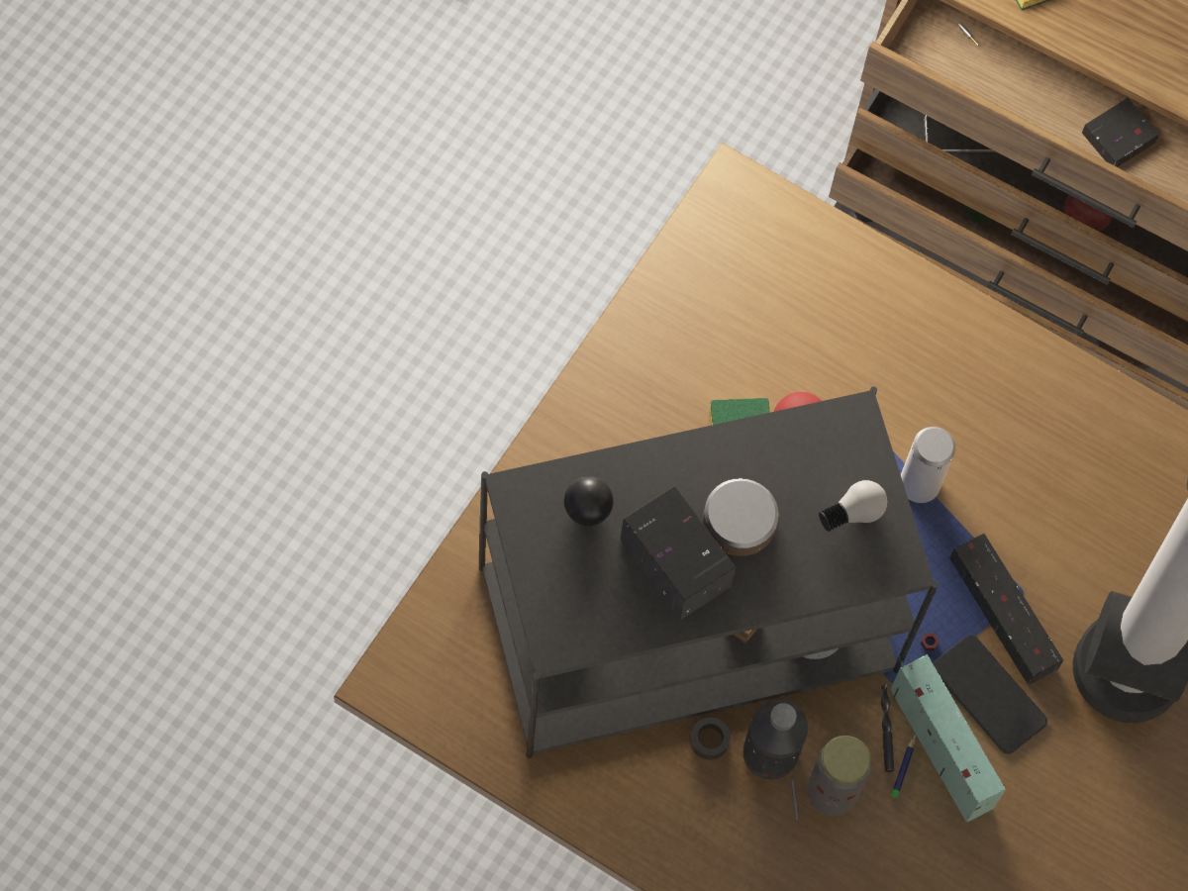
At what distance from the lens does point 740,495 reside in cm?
341.0

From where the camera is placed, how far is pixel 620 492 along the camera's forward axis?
3.44 meters

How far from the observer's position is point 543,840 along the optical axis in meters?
4.55

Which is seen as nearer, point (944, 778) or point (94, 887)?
point (944, 778)

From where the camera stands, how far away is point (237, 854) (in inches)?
177.99

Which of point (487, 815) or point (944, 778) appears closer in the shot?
point (944, 778)

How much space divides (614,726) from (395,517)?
3.821 ft

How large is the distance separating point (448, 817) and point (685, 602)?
1.33 m

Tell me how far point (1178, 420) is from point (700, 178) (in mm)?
702

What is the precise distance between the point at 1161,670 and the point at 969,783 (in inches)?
10.64

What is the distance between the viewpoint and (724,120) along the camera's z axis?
16.533 feet

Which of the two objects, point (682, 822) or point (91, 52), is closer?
point (682, 822)

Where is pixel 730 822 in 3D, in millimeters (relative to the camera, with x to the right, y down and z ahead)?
(166, 459, 3627)

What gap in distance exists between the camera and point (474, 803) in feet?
14.99

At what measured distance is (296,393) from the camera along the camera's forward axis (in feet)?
15.79

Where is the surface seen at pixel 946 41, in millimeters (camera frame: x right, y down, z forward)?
(536, -615, 4525)

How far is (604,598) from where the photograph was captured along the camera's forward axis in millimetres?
3392
